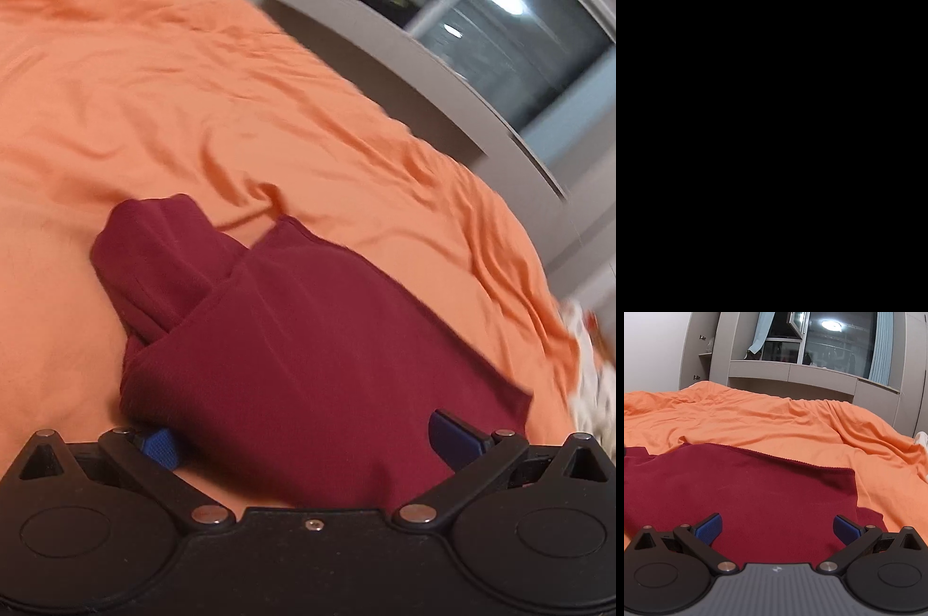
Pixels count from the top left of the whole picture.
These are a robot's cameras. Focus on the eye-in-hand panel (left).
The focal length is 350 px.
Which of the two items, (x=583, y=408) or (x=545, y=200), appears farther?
(x=545, y=200)

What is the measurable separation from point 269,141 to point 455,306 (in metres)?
0.369

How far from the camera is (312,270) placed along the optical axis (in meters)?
0.282

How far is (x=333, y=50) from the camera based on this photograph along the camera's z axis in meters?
1.416

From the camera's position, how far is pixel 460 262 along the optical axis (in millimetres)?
699

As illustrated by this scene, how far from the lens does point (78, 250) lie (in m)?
0.137

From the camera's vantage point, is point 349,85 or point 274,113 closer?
point 274,113

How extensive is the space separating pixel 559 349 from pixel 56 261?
945 millimetres

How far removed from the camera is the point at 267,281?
245mm

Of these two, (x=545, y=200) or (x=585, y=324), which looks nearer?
(x=585, y=324)

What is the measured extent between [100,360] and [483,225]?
2.765 ft

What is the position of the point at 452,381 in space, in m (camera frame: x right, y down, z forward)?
(0.140, 0.071, 0.317)

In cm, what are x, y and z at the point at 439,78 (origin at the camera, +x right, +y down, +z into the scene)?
(58.7, -105.5, 128.3)

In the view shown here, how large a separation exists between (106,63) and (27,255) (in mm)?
419

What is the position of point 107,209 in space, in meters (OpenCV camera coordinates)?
(-0.134, -0.067, 0.204)

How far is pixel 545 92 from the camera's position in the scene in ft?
5.725

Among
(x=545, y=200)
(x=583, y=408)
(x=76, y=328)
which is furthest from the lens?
(x=545, y=200)

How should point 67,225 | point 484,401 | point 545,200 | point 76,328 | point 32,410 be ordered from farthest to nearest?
point 545,200, point 484,401, point 67,225, point 76,328, point 32,410

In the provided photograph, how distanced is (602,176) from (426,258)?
1641mm

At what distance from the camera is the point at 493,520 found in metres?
0.051

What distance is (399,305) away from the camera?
0.335 metres

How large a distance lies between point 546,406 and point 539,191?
1.475 meters

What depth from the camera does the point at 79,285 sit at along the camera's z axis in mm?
123
